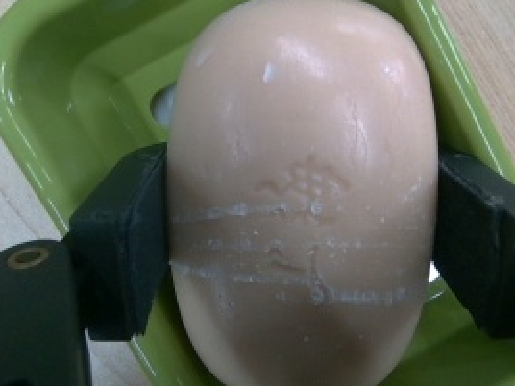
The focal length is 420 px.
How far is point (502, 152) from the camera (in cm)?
8.6
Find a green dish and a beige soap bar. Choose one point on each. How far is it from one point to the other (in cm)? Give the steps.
Green dish: pixel (91, 41), depth ≈ 9.8 cm
Beige soap bar: pixel (302, 137), depth ≈ 7.5 cm
Difference across the image ≈ 5.4 cm
Depth difference = 9.8 - 7.5 = 2.3 cm
Distance = sqrt(difference across the image^2 + depth difference^2) = sqrt(5.4^2 + 2.3^2) = 5.9 cm
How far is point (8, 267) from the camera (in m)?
0.063
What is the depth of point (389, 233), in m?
0.079
